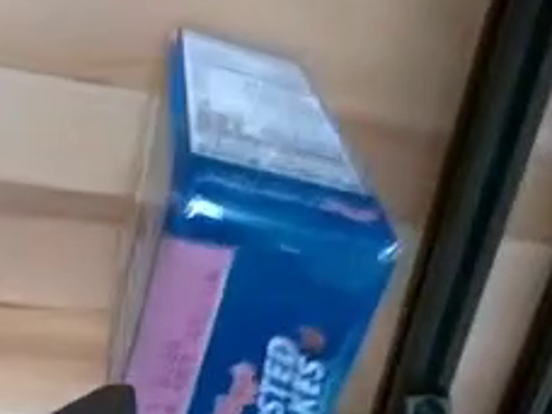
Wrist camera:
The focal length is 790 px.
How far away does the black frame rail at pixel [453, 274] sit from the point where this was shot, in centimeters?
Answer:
27.7 centimeters.
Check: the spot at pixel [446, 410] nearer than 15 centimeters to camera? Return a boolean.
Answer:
False
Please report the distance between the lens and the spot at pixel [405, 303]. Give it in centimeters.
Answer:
28.8 centimeters.
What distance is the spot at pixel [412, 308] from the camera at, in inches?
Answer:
11.4 inches.
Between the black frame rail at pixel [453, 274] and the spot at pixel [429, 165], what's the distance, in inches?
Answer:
1.6 inches.
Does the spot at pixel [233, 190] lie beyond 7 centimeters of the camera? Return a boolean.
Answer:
True
